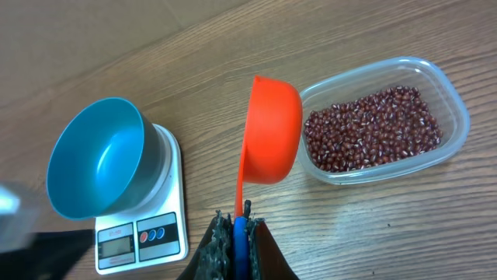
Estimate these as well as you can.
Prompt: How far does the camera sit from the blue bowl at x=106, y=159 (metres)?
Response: 0.405 metres.

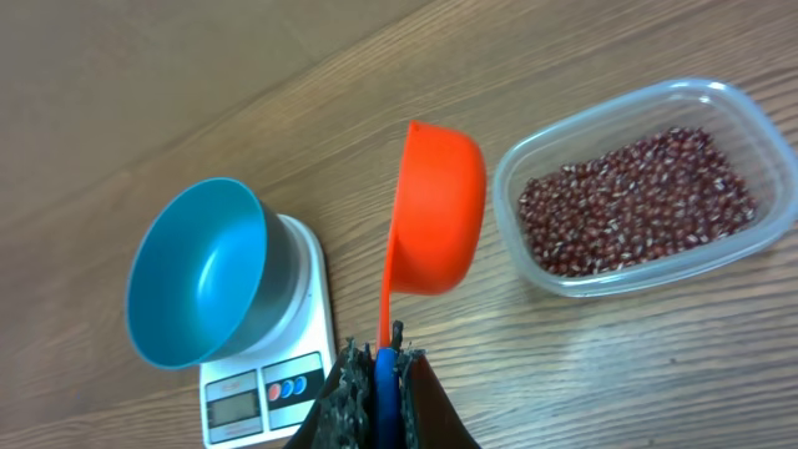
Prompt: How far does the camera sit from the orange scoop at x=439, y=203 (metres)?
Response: 0.121 metres.

